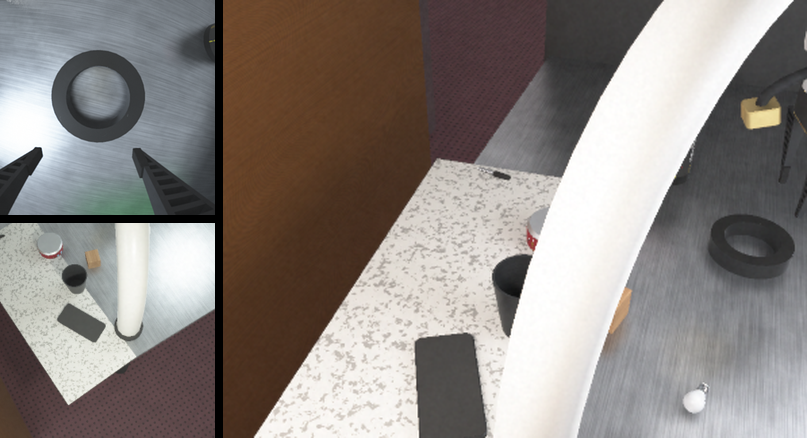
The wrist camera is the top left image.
<question>Could you estimate how far the spot at (38,193) is from the camera?
[1] 498 mm
[2] 348 mm
[3] 243 mm</question>
<answer>[3] 243 mm</answer>
<question>Tell me which of the spot at (82,131) and the spot at (114,205) is more distant from the lens.
[1] the spot at (82,131)
[2] the spot at (114,205)</question>
<answer>[2] the spot at (114,205)</answer>
<question>Estimate the extra distance from the camera to the spot at (107,153) compared with the spot at (104,25).
[1] 41 mm
[2] 64 mm</question>
<answer>[1] 41 mm</answer>
<question>I want to know how far the spot at (134,167) is from the camera.
[1] 234 mm
[2] 433 mm</question>
<answer>[1] 234 mm</answer>
<question>From this vantage point, how far off is the spot at (146,91)?
[1] 206 mm
[2] 114 mm
[3] 63 mm
[4] 373 mm</question>
<answer>[1] 206 mm</answer>
<question>So how far is the spot at (82,131) from the spot at (107,153)?
[1] 130 mm
[2] 61 mm</question>
<answer>[2] 61 mm</answer>
